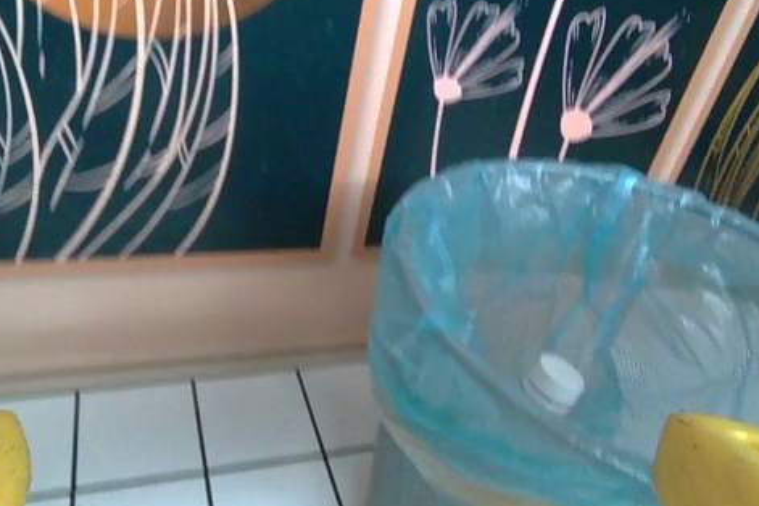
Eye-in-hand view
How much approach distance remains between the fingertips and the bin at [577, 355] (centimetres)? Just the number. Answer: 29.6
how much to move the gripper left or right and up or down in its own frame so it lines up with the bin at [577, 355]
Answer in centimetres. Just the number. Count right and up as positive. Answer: [17.4, -22.4]
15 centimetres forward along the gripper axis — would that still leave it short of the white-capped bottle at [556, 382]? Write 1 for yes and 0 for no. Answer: 1
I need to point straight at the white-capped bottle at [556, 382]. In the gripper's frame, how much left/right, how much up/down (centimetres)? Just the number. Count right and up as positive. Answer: [14.7, -21.9]
